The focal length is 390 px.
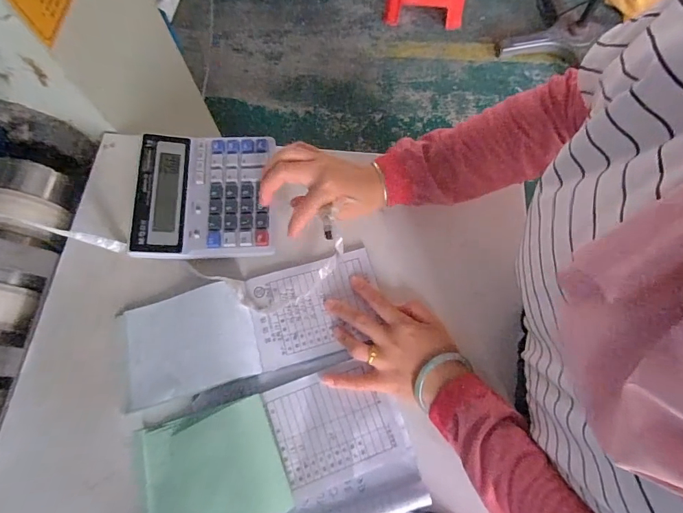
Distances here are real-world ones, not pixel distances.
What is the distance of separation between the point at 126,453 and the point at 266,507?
155mm

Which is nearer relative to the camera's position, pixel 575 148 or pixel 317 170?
pixel 575 148

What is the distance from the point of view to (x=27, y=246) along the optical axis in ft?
1.441

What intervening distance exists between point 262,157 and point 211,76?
4.430 ft

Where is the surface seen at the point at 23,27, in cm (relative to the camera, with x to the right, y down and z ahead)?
(-31.1, -22.4, 38.1)

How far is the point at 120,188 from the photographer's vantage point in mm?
477

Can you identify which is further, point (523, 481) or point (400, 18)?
point (400, 18)

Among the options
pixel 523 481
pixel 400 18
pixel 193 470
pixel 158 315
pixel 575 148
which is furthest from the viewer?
pixel 400 18

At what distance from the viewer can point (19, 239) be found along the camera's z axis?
0.438 meters

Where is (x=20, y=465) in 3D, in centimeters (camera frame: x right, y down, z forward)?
(-31.8, 20.7, 38.6)

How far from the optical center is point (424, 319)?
42.0cm

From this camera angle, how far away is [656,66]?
20.6cm

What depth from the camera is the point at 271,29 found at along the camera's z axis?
1748 millimetres

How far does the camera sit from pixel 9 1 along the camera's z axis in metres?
0.361

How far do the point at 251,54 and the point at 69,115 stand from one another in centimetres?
138.1

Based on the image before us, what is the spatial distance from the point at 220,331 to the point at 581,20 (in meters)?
1.948

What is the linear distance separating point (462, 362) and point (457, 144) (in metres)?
0.223

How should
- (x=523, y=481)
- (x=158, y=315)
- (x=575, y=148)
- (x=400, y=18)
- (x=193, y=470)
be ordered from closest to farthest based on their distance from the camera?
(x=575, y=148) → (x=523, y=481) → (x=193, y=470) → (x=158, y=315) → (x=400, y=18)

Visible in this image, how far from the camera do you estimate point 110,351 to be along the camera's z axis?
1.393ft

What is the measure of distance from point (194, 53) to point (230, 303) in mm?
1559

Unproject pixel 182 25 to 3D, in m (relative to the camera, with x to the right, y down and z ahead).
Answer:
(-0.671, -0.975, 1.640)

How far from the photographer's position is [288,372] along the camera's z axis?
41.6 centimetres
